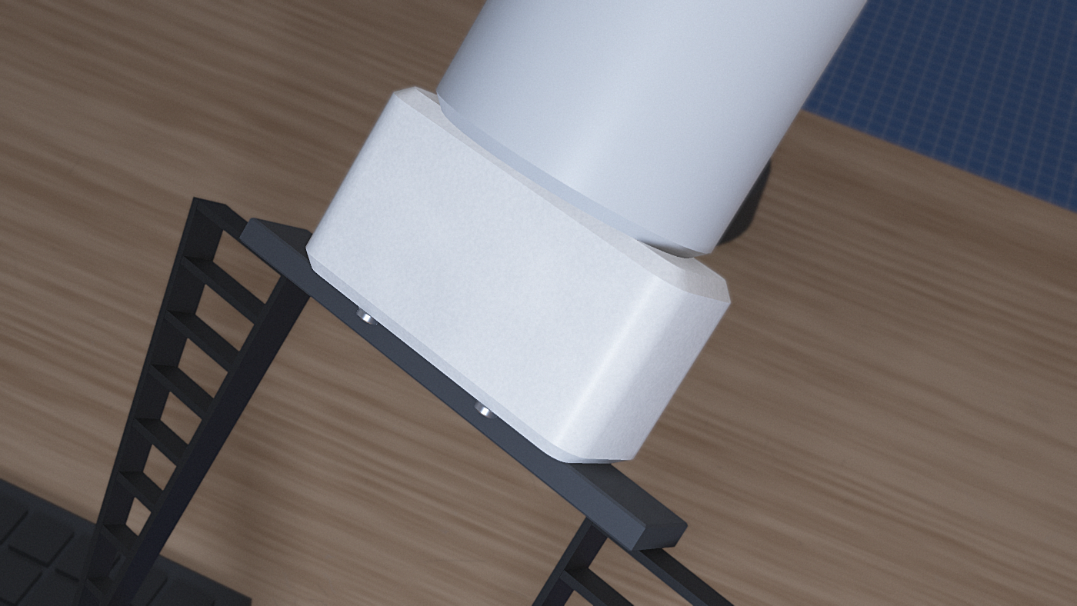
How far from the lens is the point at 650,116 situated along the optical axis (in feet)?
0.98

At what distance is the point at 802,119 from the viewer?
2.817 feet

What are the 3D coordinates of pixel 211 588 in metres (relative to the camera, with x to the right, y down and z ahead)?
(-0.115, 0.101, 0.583)

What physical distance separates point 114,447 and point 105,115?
0.20 m

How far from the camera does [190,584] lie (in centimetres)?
58.2

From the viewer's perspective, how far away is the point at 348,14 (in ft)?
2.79

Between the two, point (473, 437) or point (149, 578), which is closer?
point (149, 578)

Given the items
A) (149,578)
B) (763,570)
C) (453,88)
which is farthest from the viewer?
(763,570)

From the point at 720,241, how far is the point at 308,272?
1.454 feet

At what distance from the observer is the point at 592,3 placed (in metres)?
0.30

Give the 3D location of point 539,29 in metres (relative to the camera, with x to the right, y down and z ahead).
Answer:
(0.000, -0.050, 0.302)

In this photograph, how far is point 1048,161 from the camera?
233.7cm

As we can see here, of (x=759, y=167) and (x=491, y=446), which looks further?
(x=491, y=446)

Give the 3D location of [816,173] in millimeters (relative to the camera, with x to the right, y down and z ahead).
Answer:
(139, -65, 829)

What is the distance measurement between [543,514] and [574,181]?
1.197 ft

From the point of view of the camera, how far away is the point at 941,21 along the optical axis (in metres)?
2.54

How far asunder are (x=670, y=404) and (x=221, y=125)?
0.25 m

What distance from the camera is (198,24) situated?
32.44 inches

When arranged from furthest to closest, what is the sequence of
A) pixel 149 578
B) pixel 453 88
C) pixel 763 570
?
pixel 763 570 > pixel 149 578 > pixel 453 88

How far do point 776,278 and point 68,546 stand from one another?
347 millimetres

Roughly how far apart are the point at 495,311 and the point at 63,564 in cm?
31.4

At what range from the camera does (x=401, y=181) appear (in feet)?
1.08
